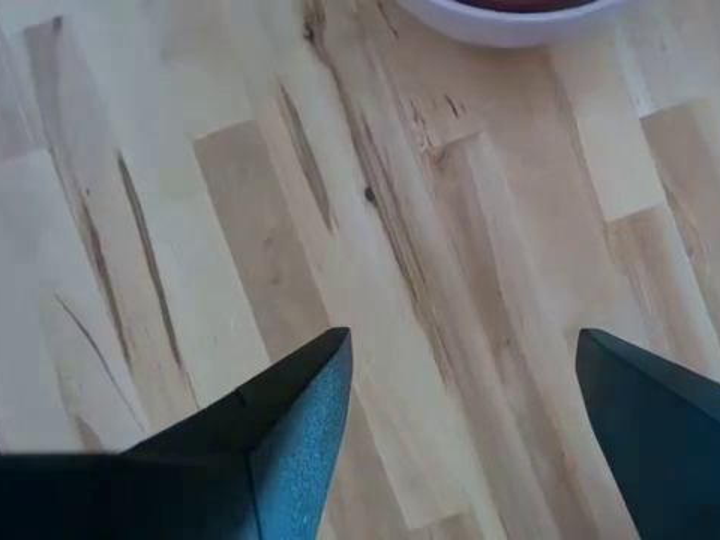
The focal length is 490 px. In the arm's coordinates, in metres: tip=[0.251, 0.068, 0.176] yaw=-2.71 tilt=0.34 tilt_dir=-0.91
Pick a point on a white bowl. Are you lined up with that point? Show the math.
White bowl: pixel (494, 29)
Spot straight below the gripper: (465, 292)
Error right in the image ≈ 0.012 m
Error up in the image ≈ 0.123 m
Image right, in the arm's axes = (cos(yaw), sin(yaw)) = (cos(-2.71), sin(-2.71)) = (-0.908, -0.418)
Image up, in the arm's axes = (-sin(yaw), cos(yaw)) = (0.418, -0.908)
Move = error right * image right + error up * image up = 0.012 * (-0.908, -0.418) + 0.123 * (0.418, -0.908) = (0.041, -0.117) m
New position = tip + move = (0.251, 0.068) + (0.041, -0.117) = (0.292, -0.049) m
Distance to move = sqrt(0.041^2 + (-0.117)^2) = 0.124 m
Lined up (within 0.02 m)? 0.124 >= 0.02, so no
